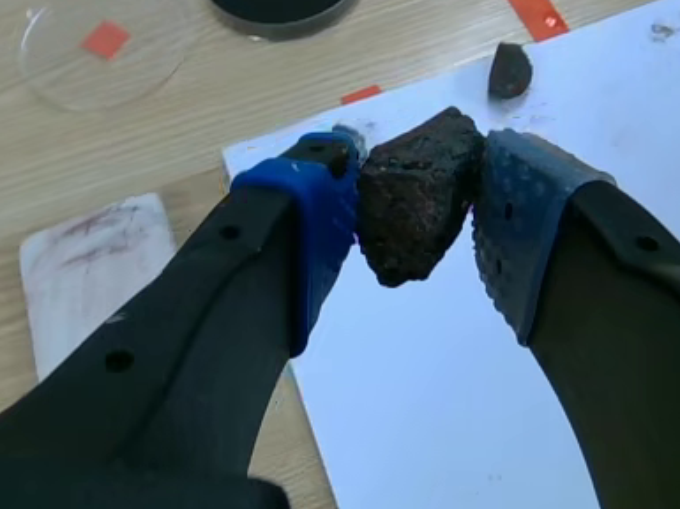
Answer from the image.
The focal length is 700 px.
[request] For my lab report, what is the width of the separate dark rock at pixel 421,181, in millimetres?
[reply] Edge to edge, the separate dark rock at pixel 421,181 spans 22 mm.
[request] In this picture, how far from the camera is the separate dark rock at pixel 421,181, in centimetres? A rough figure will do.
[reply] The estimated depth of the separate dark rock at pixel 421,181 from the camera is 13 cm.
